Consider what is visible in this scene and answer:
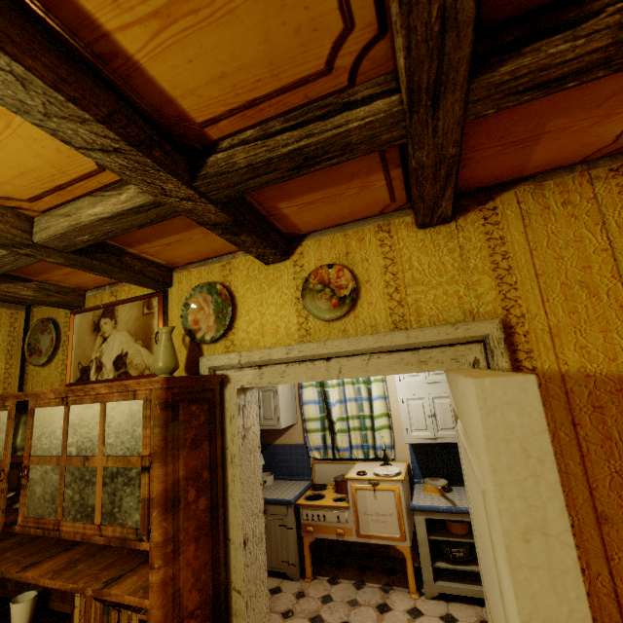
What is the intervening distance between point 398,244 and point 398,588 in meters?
3.50

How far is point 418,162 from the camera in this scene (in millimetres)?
1021

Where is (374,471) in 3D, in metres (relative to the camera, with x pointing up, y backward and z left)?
(-1.73, -3.36, -0.68)

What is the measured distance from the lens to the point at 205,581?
1422mm

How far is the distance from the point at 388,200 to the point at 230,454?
5.00ft

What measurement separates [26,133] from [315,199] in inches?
39.0

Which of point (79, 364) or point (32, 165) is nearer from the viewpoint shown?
point (32, 165)

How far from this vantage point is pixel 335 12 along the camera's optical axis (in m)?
0.69

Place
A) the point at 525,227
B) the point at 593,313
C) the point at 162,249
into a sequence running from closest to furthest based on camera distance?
1. the point at 593,313
2. the point at 525,227
3. the point at 162,249

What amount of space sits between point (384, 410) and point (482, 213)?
9.62 ft

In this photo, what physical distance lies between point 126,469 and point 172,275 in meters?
1.16

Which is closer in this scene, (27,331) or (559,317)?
(559,317)

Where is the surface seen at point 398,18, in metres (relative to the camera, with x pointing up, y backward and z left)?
(0.56, -0.60, -0.17)

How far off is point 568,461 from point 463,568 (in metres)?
2.54

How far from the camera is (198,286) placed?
1.91 m

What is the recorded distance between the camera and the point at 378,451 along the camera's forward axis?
378 centimetres

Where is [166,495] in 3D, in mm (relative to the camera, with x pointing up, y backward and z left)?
(-770, -1300, 603)

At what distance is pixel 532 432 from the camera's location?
0.39 m

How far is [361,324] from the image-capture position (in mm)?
1552

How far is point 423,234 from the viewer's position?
1513mm

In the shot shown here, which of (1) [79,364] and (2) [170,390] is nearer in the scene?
(2) [170,390]

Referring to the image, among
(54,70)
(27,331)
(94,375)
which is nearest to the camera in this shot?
(54,70)

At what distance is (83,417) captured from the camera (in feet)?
4.94
